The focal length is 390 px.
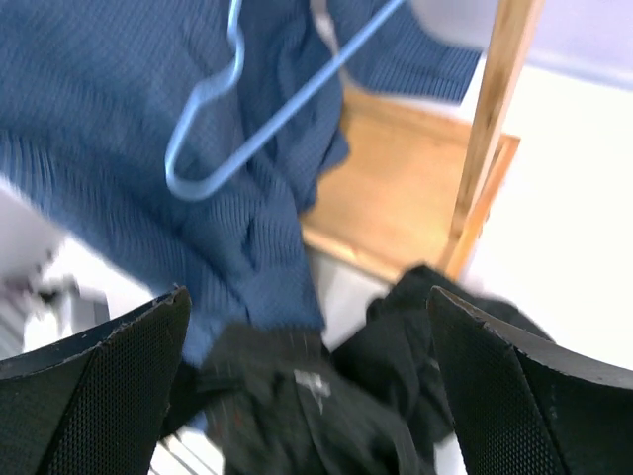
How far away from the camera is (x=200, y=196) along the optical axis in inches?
20.30

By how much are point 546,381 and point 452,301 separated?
0.05 meters

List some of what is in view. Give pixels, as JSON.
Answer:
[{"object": "hanger", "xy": [291, 104]}]

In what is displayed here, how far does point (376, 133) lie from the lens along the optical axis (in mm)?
590

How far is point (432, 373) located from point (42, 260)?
0.68 meters

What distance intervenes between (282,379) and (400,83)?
1.610 feet

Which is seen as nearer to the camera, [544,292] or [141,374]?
[141,374]

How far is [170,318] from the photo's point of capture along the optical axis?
0.13 m

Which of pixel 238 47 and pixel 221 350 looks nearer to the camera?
pixel 221 350

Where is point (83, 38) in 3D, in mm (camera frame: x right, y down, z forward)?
(-175, -153, 288)

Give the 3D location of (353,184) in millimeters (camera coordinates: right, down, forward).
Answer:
(54, -83, 570)

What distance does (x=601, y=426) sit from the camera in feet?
0.20

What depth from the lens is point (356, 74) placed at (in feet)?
1.92

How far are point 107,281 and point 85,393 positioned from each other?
0.61 meters

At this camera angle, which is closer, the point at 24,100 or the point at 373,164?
the point at 24,100

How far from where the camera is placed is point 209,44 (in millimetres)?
372

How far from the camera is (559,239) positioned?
48.0 centimetres

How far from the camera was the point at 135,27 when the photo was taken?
0.31m
